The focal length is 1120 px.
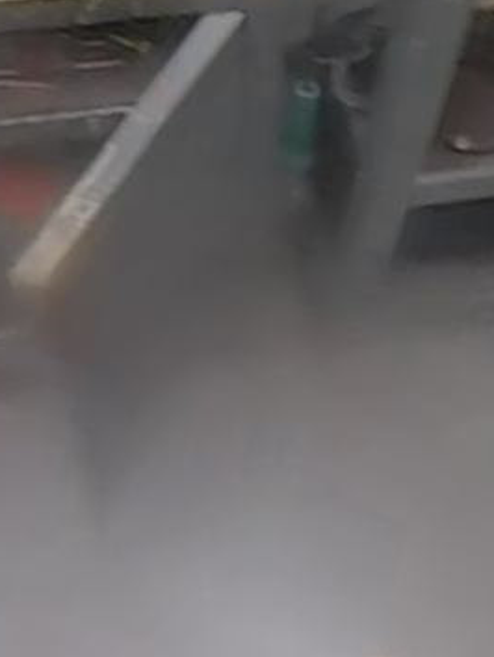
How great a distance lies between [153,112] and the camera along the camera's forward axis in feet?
2.837

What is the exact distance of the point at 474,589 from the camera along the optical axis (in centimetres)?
154.2

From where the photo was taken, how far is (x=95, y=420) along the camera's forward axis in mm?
1510

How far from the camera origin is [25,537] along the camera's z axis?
1516 mm

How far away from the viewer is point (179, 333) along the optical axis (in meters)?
1.486

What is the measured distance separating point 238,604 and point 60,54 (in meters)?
0.796

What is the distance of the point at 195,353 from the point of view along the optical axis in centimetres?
149.6

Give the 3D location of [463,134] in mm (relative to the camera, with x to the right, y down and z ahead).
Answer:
(242, -217, 1232)

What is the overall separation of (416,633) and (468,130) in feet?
2.287

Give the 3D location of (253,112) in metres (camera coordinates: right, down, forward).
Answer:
(0.008, -0.276, 1.419)

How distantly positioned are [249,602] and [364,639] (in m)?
0.163

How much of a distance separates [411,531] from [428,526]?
0.027m

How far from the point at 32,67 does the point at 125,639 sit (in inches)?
31.18

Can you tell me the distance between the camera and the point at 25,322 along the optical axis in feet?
4.830

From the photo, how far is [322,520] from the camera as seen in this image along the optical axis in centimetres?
153.8

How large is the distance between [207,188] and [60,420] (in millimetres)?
361

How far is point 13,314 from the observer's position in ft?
4.814

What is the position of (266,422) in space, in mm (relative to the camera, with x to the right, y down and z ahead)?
(27, 125, 1523)
